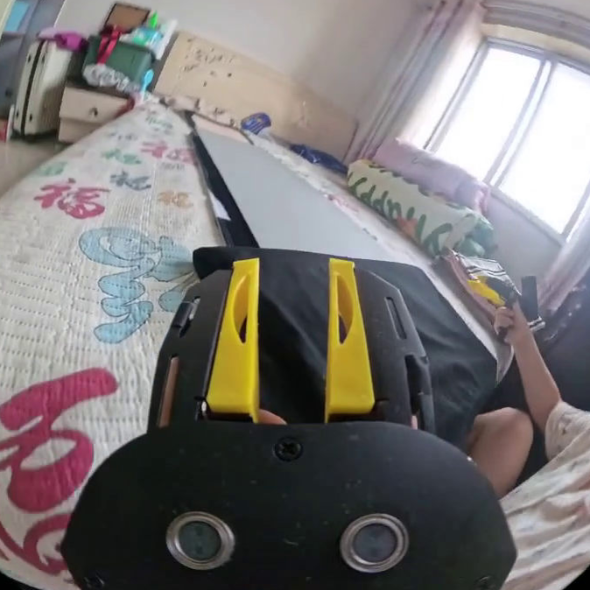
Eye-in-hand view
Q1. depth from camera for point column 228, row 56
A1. The camera is 2.53 m from point column 228, row 56.

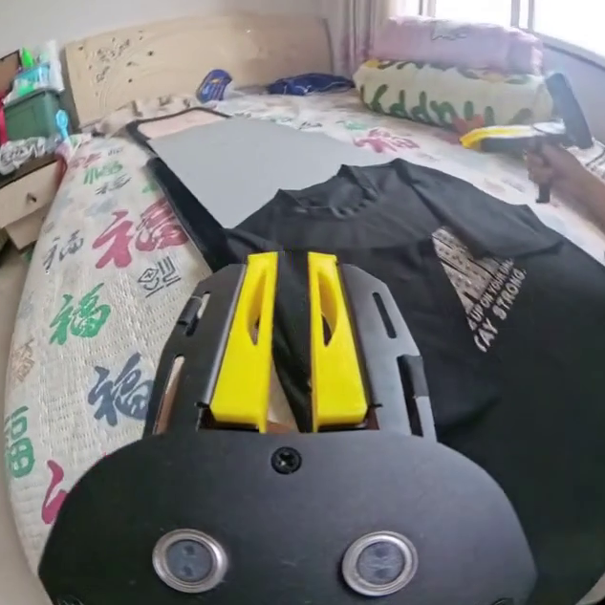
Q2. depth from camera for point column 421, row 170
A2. The camera is 0.94 m from point column 421, row 170.

